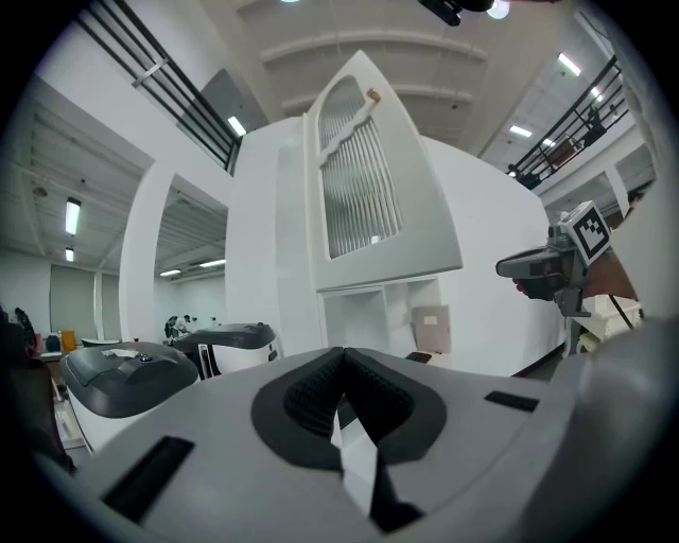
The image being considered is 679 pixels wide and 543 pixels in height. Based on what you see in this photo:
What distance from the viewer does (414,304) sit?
115.7 centimetres

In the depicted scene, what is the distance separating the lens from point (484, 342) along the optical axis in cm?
94.6

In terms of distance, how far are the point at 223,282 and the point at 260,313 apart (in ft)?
13.885

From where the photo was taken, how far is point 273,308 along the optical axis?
131.6 centimetres

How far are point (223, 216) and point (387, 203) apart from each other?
2325 millimetres

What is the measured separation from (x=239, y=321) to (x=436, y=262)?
171.9cm

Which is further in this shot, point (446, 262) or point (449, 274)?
point (449, 274)

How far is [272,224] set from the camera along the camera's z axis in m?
1.444

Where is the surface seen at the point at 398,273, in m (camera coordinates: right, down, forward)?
(0.076, 0.006, 0.210)

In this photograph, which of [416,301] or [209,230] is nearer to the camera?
[416,301]

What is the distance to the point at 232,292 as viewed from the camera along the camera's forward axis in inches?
56.25

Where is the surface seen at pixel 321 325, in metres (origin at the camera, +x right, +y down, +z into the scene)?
(-0.047, 0.132, 0.363)

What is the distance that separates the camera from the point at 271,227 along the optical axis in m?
1.441

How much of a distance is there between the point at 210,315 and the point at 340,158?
20.155 ft

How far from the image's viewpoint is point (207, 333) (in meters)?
0.833

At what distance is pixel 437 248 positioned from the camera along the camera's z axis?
166 mm

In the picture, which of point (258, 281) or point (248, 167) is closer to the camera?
point (258, 281)
